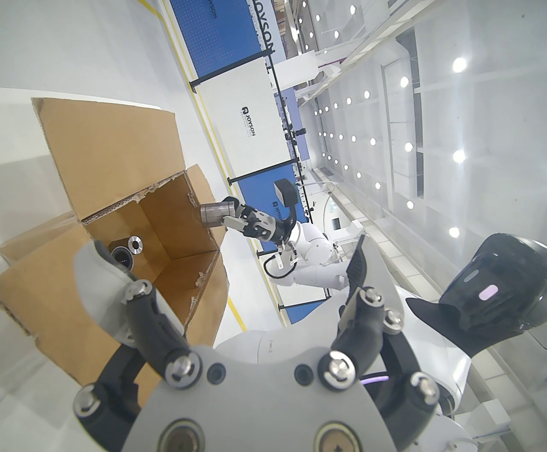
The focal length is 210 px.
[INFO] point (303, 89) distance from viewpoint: 6.77 m.
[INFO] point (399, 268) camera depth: 5.66 m.
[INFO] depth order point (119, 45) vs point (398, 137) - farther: Point (398, 137).
